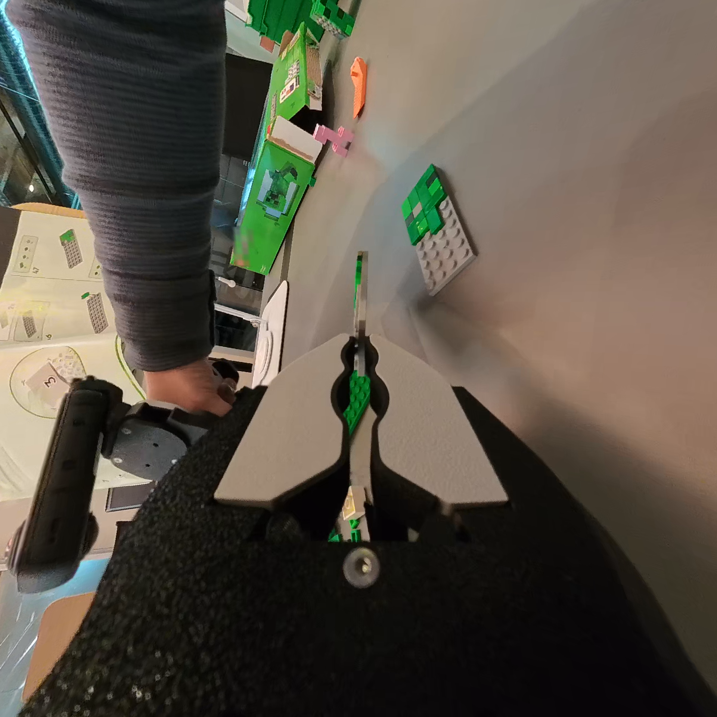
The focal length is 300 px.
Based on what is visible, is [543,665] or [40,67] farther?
[40,67]

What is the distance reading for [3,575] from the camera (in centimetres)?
263.3

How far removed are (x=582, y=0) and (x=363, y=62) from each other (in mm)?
289

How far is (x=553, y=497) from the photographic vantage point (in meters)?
0.064

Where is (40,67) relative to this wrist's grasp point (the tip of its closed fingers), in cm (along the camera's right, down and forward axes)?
(-15.5, -13.3, 0.2)

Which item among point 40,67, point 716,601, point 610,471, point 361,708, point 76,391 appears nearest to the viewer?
point 361,708

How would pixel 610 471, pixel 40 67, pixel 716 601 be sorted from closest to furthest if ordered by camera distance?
pixel 716 601 < pixel 610 471 < pixel 40 67

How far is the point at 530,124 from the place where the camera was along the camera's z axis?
13.6 cm

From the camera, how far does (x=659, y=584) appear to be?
7.8 cm

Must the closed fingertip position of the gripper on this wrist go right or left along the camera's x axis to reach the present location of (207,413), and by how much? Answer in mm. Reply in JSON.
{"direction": "left", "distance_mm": 113}

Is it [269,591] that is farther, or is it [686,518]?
[686,518]

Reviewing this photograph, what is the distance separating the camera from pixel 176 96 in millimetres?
167

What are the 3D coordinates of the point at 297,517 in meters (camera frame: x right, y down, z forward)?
(-0.014, 0.035, 0.067)

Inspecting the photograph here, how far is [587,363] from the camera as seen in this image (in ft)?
0.332

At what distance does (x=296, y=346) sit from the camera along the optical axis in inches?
15.20

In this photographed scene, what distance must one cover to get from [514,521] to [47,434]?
0.477 metres

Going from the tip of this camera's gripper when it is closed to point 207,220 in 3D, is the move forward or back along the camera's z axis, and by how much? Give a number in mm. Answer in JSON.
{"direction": "forward", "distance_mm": 78}

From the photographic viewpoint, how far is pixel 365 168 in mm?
290

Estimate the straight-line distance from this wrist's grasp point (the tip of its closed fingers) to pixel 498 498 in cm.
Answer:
9.4

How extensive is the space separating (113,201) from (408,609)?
0.247m

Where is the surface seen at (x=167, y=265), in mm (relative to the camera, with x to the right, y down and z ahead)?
(-138, -67, 217)

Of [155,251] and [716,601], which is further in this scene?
[155,251]

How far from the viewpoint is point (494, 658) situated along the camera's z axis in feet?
0.134

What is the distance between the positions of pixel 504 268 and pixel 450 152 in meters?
0.096

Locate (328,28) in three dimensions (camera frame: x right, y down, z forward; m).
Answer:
(-0.044, -0.474, 0.433)

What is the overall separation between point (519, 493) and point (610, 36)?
0.168 m

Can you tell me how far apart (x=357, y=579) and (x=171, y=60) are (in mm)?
241
